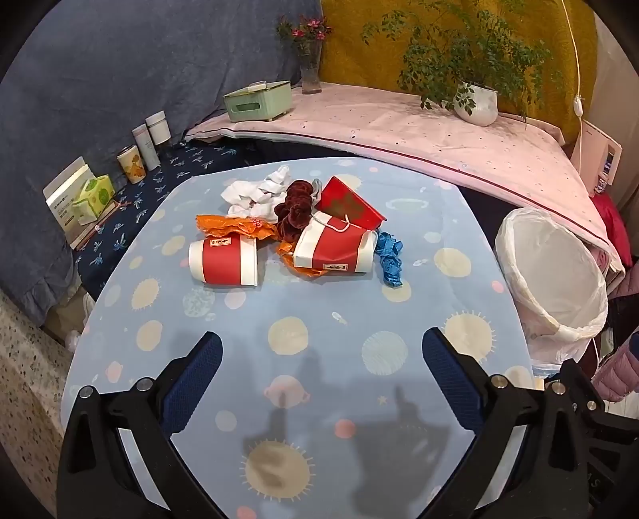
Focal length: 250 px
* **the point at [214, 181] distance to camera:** 52.8 centimeters
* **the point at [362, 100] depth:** 78.6 centimeters
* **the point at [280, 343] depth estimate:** 24.8 centimeters
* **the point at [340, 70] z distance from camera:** 96.3 centimeters
